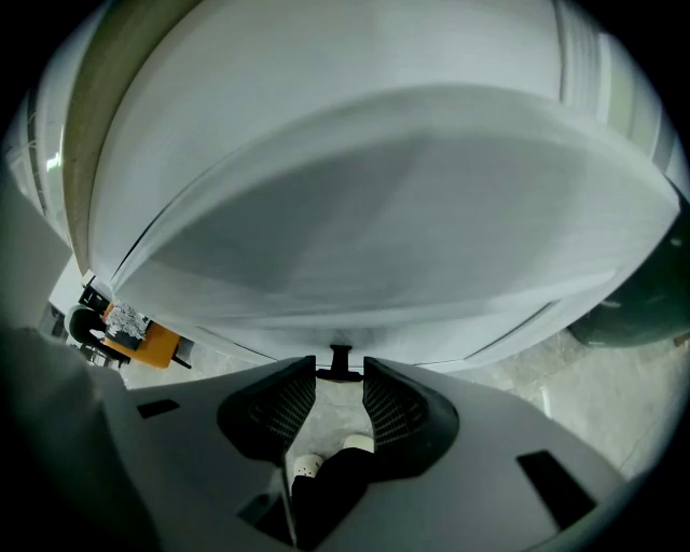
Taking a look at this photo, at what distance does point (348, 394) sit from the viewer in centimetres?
49.3

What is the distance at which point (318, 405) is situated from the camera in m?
0.49

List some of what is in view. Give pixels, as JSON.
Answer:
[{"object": "black drawer handle", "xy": [340, 359]}]
